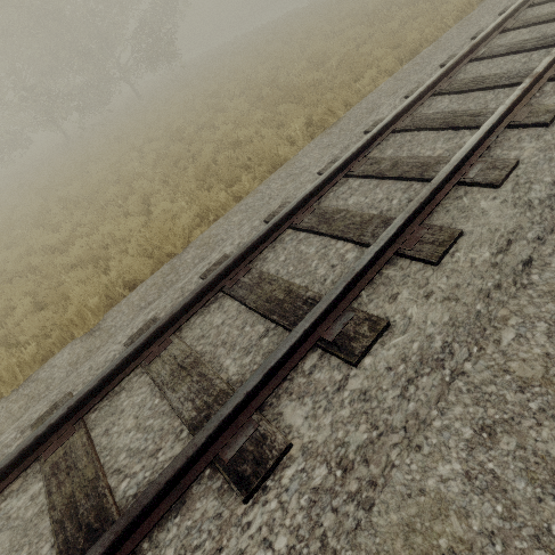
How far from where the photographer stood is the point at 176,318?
161 inches

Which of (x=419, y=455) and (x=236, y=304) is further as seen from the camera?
(x=236, y=304)

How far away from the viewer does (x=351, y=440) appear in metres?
2.63

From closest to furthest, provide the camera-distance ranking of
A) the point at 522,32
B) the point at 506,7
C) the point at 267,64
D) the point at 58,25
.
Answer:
the point at 522,32
the point at 506,7
the point at 267,64
the point at 58,25

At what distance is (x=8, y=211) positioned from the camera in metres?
15.3

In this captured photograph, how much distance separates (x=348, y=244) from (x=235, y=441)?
2.33 m

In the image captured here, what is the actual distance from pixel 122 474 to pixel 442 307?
9.72 ft

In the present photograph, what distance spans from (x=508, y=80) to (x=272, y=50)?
17.7m

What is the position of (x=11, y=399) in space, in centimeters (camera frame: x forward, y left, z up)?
(471, 353, -160)

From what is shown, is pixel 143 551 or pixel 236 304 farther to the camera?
pixel 236 304

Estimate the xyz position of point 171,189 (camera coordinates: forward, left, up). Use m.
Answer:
(9.26, 2.82, 2.34)

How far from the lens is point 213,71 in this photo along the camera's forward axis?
2218 cm

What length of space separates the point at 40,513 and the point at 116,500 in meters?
0.80

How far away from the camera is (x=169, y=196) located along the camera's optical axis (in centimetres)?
887

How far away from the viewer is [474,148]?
169 inches

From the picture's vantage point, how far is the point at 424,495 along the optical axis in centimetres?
238

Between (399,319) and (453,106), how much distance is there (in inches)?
163

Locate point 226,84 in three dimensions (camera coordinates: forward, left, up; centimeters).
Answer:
(1584, 237, 884)

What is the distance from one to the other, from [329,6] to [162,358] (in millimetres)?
25407

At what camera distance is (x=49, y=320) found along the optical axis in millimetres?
5998

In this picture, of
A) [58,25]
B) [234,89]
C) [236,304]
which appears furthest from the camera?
[58,25]

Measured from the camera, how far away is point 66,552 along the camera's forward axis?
2699mm

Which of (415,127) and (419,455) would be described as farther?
(415,127)
